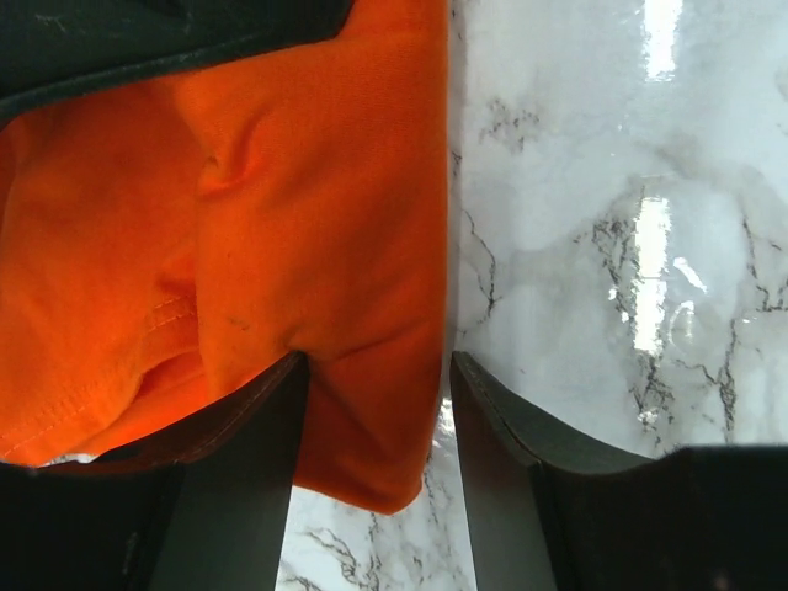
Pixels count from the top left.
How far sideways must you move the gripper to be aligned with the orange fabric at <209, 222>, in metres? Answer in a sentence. The side-to-side move that centers the gripper on the orange fabric at <209, 222> is 0.045 metres to the left.
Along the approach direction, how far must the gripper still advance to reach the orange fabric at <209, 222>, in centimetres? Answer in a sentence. Ignoring sideways offset, the orange fabric at <209, 222> is ahead of the fingertips along the gripper's axis by 2.0 centimetres.
